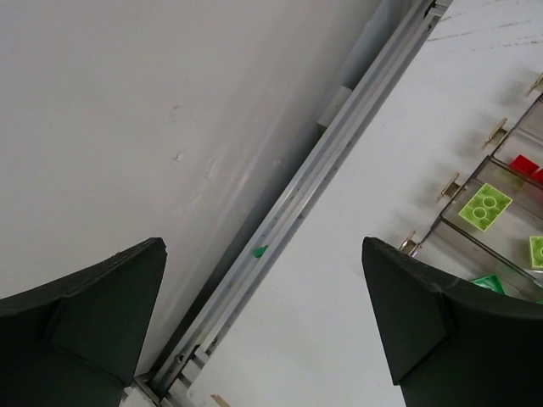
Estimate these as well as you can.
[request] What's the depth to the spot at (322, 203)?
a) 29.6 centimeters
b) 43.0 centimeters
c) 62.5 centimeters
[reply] b)
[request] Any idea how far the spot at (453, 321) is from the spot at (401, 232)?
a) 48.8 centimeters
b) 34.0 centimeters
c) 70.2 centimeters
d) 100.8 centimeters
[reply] b)
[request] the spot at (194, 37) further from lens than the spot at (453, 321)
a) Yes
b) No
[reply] a)
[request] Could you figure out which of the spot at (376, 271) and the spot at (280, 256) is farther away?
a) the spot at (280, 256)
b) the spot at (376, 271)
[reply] a)
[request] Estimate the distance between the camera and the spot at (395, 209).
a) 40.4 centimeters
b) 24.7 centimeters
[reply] a)
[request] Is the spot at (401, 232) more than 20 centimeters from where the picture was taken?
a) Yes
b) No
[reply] a)
